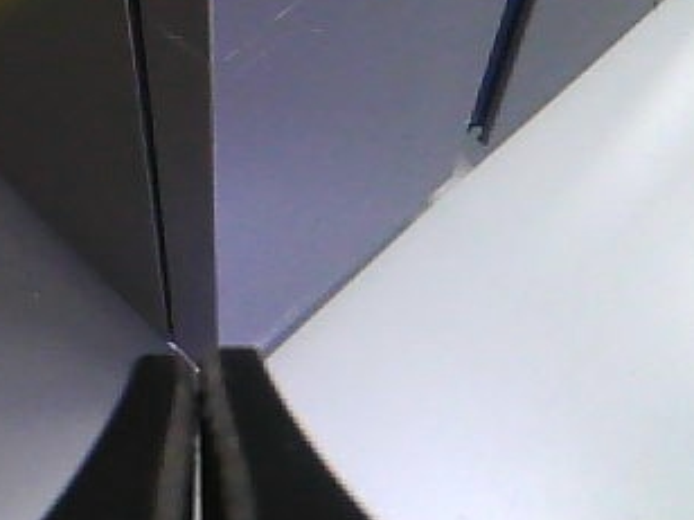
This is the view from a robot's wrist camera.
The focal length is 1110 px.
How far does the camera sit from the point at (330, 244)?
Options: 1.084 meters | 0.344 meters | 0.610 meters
1.084 meters
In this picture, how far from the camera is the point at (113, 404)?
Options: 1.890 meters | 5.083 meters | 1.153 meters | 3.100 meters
1.153 meters
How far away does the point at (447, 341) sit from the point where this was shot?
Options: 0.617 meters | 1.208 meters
1.208 meters
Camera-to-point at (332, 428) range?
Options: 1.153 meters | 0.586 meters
1.153 meters
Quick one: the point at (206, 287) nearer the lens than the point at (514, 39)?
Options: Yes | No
Yes
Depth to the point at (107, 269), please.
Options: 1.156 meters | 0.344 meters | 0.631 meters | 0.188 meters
1.156 meters
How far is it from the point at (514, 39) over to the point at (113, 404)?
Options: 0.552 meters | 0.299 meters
0.552 meters
